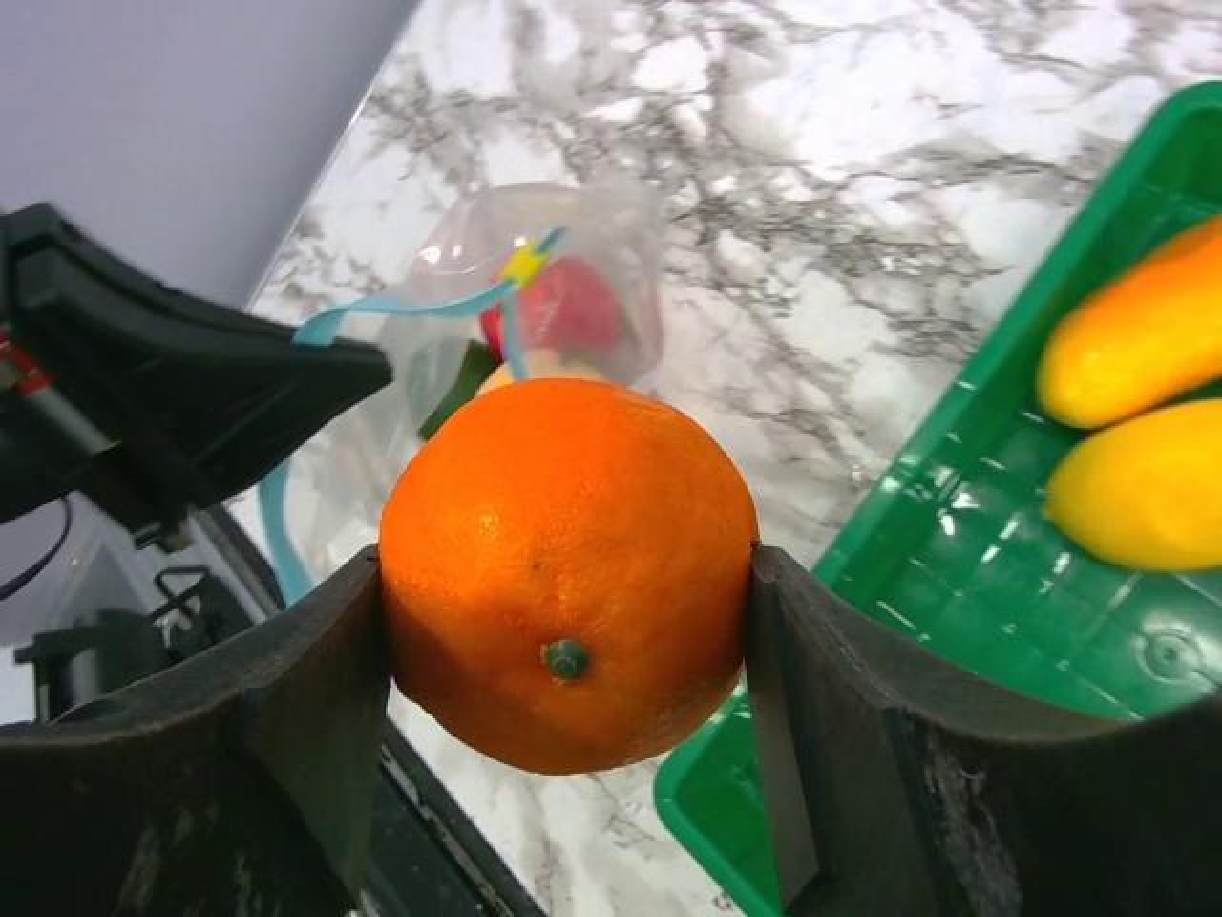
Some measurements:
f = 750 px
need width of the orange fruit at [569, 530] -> My estimate is 6.1 centimeters.
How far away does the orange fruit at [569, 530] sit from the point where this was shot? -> Roughly 11.5 centimeters.
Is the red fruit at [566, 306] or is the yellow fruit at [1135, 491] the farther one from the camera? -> The red fruit sits farther back.
